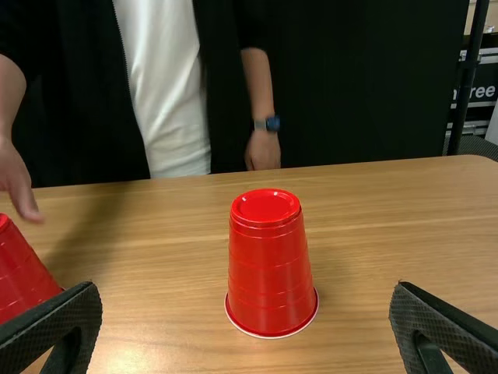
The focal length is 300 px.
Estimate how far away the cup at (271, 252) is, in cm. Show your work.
True size: about 13.5 cm
Endpoints: (271, 189), (271, 337)
Apparent size = 337 - 189 = 148 px
Depth = focal length * true size / apparent size = 300 * 13.5 / 148 = 27.4 cm
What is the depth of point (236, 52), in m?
0.602
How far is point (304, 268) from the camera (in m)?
0.271
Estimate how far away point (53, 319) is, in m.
0.073
